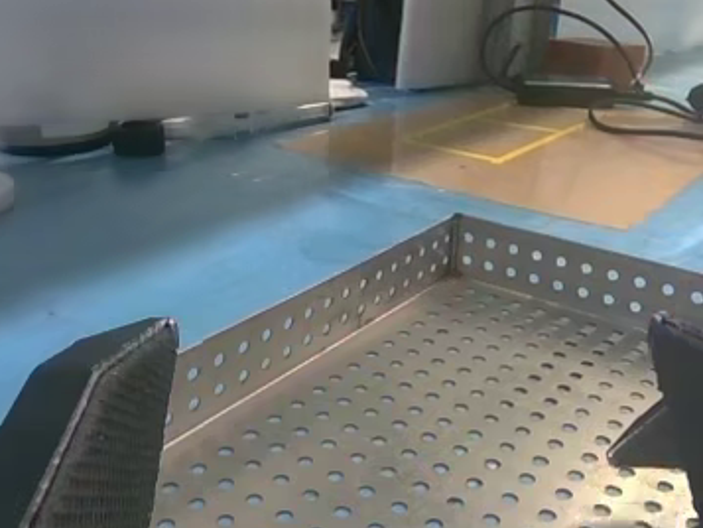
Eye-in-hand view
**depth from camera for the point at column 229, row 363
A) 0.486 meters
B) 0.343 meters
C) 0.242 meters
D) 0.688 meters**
B) 0.343 meters

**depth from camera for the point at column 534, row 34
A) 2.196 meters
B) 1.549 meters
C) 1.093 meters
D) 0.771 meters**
C) 1.093 meters

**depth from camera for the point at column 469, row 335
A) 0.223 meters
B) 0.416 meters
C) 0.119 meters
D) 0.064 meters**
B) 0.416 meters

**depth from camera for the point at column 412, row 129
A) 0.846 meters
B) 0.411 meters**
A) 0.846 meters

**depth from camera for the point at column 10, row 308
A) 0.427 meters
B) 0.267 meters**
A) 0.427 meters

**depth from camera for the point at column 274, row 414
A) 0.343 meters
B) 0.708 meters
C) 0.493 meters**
A) 0.343 meters

